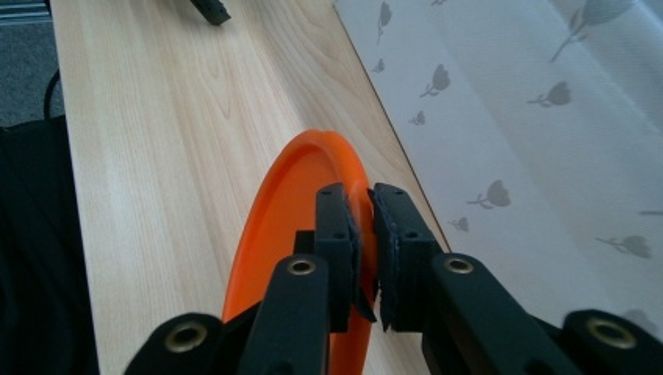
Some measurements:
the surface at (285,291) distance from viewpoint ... 6.6 centimetres
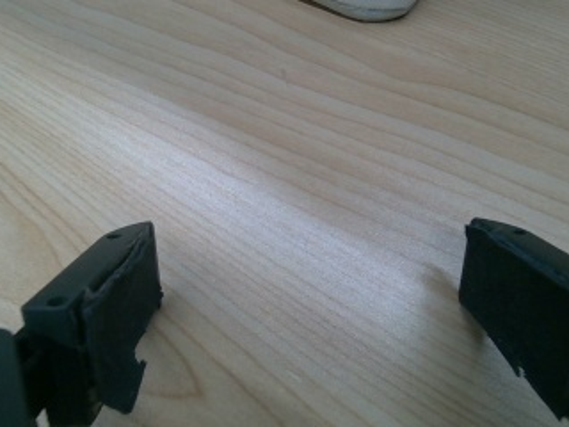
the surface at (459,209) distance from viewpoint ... 11.7 centimetres
